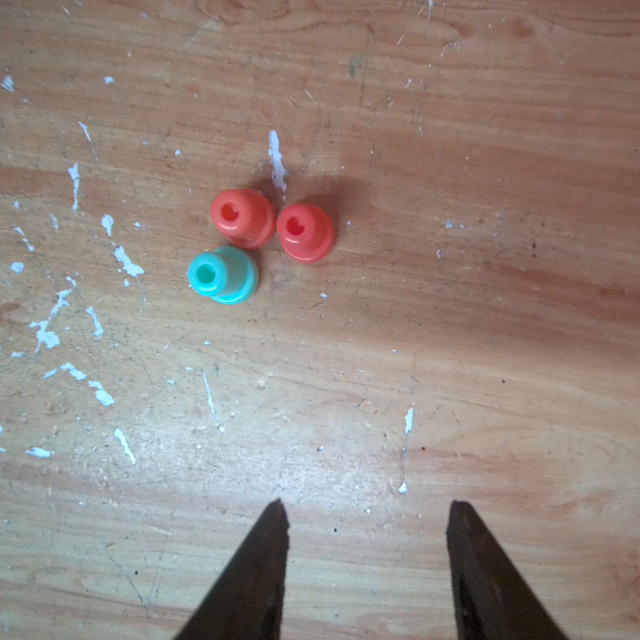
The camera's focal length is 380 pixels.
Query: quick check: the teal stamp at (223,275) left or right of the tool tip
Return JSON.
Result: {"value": "left"}
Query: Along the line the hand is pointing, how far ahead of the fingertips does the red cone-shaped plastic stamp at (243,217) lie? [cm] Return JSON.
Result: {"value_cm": 9.3}
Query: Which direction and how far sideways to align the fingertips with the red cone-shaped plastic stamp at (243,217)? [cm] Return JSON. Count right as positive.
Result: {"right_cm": -5.4}
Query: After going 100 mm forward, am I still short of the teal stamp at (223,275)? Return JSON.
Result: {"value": false}
